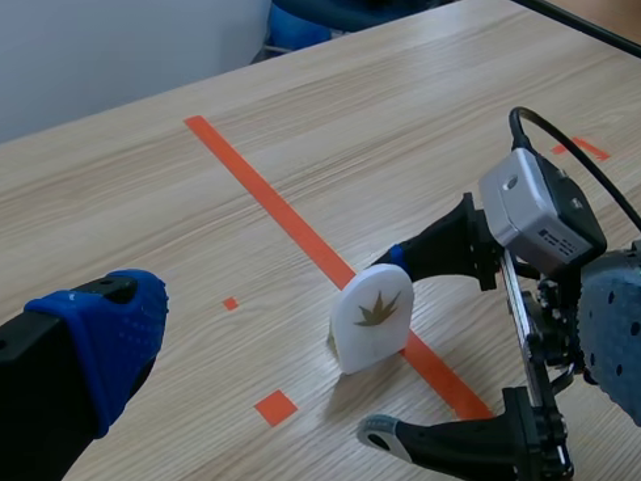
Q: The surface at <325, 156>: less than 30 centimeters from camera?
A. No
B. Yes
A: A.
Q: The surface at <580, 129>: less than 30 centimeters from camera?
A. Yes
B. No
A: B.
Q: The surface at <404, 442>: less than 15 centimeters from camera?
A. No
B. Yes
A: A.
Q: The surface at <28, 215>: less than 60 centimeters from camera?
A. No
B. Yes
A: B.
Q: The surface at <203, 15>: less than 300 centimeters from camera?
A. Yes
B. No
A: A.
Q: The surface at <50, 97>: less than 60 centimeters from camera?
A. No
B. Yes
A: A.
